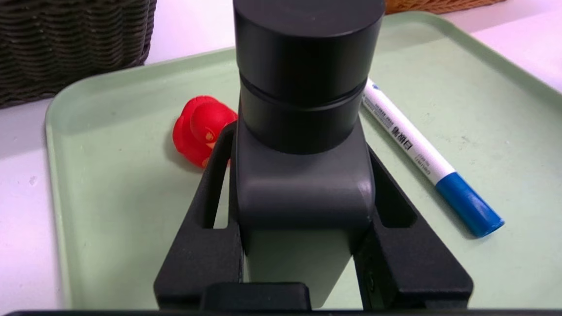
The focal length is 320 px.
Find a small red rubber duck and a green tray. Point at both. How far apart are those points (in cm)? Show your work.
Small red rubber duck: pixel (206, 116), depth: about 18.1 cm
Green tray: pixel (495, 119), depth: about 25.9 cm
Gap in the image plane: about 22.5 cm
Depth gap = 25.9 - 18.1 = 7.8 cm
Distance = sqrt(gap in the image plane^2 + depth gap^2) = sqrt(22.5^2 + 7.8^2) = 23.8 cm
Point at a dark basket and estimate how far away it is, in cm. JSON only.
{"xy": [52, 21], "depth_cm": 17.2}
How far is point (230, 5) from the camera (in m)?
0.355
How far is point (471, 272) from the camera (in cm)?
17.3
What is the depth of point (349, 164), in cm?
8.0
